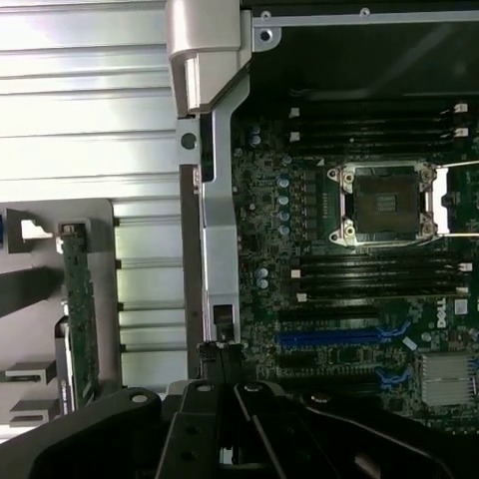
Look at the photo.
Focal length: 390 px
Is more or less of the CPU socket found on the photo's right half than on its left half?
1: more 2: less
1

Which side of the photo is the CPU socket on, left or right?
1: left 2: right
2

